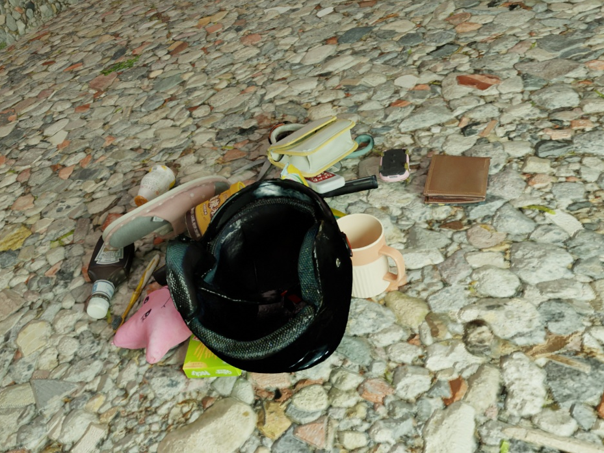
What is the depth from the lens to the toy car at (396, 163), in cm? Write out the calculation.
Edge pixels: (394, 148), (394, 182)
Physical size parallel to the image plane ≈ 6.3 cm
Apparent size = 182 - 148 = 34 px
Focal length ≈ 600 px
Distance from the camera = focal length * physical size / apparent size = 600 * 6.3 / 34 = 111.2 cm
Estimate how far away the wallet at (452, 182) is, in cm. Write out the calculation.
Edge pixels: (425, 179), (488, 179)
Physical size parallel to the image plane ≈ 10.8 cm
Apparent size = 488 - 425 = 63 px
Distance from the camera = focal length * physical size / apparent size = 600 * 10.8 / 63 = 102.9 cm
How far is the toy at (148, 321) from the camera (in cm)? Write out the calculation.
Edge pixels: (167, 286), (119, 347)
Physical size parallel to the image plane ≈ 12.3 cm
Apparent size = sqrt((167 - 119)^2 + (347 - 286)^2) = 78 px
Distance from the camera = focal length * physical size / apparent size = 600 * 12.3 / 78 = 94.6 cm
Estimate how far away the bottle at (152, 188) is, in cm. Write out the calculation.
Edge pixels: (134, 198), (175, 175)
Physical size parallel to the image plane ≈ 10.1 cm
Apparent size = sqrt((175 - 134)^2 + (198 - 175)^2) = 47 px
Distance from the camera = focal length * physical size / apparent size = 600 * 10.1 / 47 = 128.9 cm
